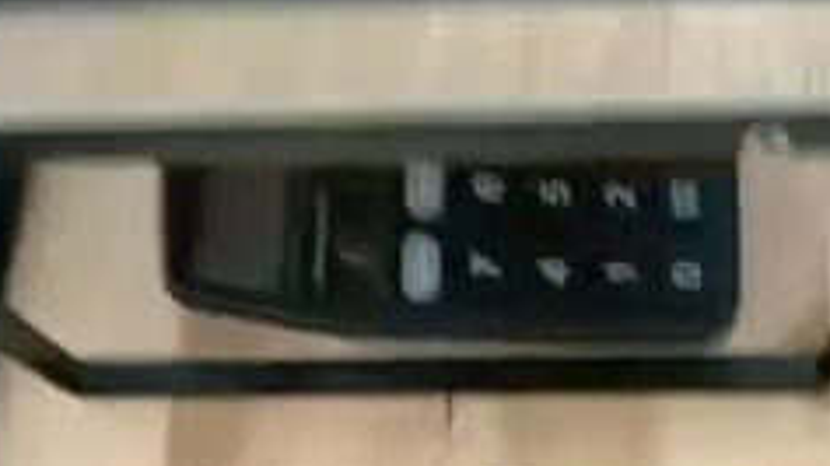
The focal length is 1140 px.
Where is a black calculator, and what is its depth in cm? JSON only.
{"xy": [565, 257], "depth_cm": 28.7}
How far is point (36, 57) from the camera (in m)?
0.168
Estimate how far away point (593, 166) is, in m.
0.293
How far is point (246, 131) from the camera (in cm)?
16.5
